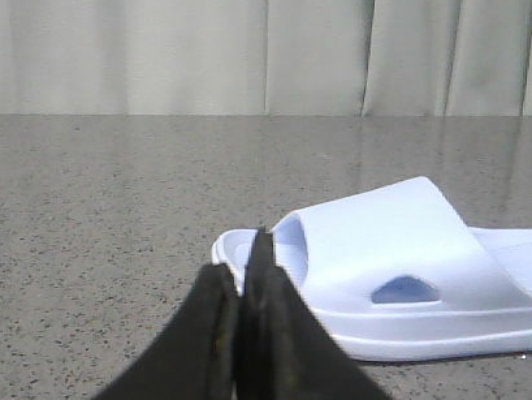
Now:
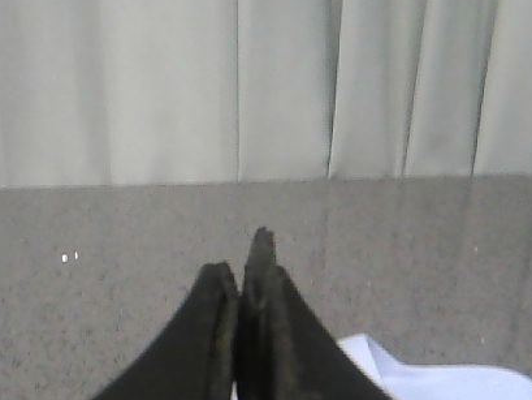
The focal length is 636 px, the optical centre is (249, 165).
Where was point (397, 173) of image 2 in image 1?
[438, 112]
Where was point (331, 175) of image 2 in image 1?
[366, 111]
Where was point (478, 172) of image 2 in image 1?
[527, 112]
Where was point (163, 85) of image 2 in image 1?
[186, 3]
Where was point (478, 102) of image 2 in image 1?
[527, 33]
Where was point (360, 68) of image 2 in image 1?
out of view
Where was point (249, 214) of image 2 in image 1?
[277, 138]
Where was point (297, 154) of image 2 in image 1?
[329, 86]
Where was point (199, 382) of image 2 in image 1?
on the gripper
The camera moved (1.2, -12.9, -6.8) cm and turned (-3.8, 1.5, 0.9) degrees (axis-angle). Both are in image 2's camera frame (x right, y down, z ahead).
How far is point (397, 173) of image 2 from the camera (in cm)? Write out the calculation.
In image 1: (438, 112)
Lens distortion: small
Without the rotation = (438, 112) rotated by (3.8, -1.5, -0.9) degrees = (420, 67)
Shift in y = 67 − 173 = -106 px
Pixels from centre = 67 − 165 = -98 px
Depth = (focal length × move down − pixels from centre × move ahead) / shift = (636 × (-12.9) − (-98) × (-6.8)) / (-106) = (-8204.4 − 666.4) / (-106) = -8870.8 / (-106) = 83.7 cm
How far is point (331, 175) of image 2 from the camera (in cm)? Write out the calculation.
In image 1: (366, 111)
Lens distortion: small
Without the rotation = (366, 111) rotated by (3.8, -1.5, -0.9) degrees = (349, 67)
Shift in y = 67 − 175 = -108 px
Pixels from centre = 67 − 165 = -98 px
Depth = (focal length × move down − pixels from centre × move ahead) / shift = (636 × (-12.9) − (-98) × (-6.8)) / (-108) = (-8204.4 − 666.4) / (-108) = -8870.8 / (-108) = 82.1 cm
